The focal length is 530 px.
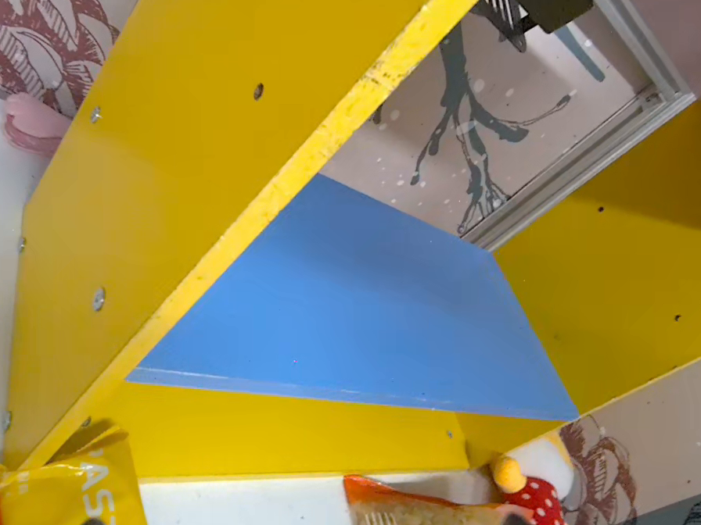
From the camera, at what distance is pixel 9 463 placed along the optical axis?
29.2cm

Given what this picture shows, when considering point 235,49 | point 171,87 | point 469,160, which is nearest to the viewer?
point 235,49

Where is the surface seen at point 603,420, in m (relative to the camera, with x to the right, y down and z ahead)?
(0.340, 0.200, 0.769)

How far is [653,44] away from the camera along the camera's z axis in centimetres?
65.9

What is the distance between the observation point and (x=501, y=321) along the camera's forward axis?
57.2 centimetres

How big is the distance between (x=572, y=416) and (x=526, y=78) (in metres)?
0.40

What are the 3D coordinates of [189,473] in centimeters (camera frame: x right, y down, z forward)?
(-11.7, 14.0, 37.5)

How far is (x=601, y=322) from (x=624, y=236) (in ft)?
0.28

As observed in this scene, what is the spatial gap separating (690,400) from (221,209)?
0.72 meters

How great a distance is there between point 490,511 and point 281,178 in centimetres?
44.3

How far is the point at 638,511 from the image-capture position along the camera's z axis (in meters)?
0.72

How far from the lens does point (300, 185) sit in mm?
170

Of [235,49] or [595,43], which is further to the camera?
[595,43]

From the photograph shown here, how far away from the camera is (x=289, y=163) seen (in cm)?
16.2

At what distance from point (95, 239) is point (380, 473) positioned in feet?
1.20

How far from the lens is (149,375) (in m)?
0.24

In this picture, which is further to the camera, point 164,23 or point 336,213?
point 336,213

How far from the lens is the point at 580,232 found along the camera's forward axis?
611mm

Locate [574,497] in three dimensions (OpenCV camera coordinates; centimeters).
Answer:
(30.4, 30.1, 77.9)

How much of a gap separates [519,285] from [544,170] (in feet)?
0.95

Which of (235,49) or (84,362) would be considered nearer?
(235,49)

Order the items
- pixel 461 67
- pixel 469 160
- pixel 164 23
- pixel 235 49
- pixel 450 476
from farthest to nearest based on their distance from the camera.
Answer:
pixel 469 160 > pixel 461 67 > pixel 450 476 > pixel 164 23 > pixel 235 49

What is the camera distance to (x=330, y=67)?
15.6cm
